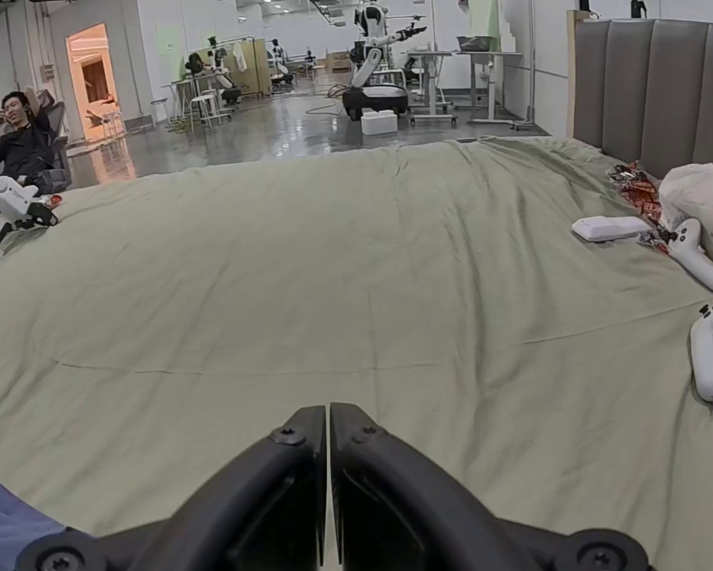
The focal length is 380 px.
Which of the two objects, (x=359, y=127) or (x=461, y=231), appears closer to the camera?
(x=461, y=231)

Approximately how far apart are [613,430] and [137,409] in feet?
1.33

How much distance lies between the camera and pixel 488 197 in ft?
2.05

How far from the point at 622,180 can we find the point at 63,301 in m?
1.01

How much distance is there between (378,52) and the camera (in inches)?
137.46

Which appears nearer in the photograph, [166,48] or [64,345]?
[64,345]

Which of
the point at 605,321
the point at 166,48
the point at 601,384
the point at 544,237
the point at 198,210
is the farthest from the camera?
the point at 166,48

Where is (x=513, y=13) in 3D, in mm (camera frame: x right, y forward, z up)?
(1584, 2832, 2593)

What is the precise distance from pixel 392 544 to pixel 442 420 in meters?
0.23

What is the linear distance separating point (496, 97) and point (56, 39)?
774.2cm

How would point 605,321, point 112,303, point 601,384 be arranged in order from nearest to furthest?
point 601,384 → point 605,321 → point 112,303

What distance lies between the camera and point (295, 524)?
7.8 cm

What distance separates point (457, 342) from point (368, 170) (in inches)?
22.08

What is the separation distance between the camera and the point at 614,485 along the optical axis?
0.21 meters

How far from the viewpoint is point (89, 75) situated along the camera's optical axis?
16.522ft

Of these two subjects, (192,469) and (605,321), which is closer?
(192,469)

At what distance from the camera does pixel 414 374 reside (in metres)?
0.32

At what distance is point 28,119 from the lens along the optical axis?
1.64 meters

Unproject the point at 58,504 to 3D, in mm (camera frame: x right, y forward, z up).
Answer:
(-232, 206, -184)

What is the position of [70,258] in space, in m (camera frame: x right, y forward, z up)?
(-0.527, 0.565, 0.036)

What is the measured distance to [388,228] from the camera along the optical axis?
562 mm

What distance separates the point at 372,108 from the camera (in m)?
3.59

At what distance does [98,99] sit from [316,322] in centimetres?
760.9
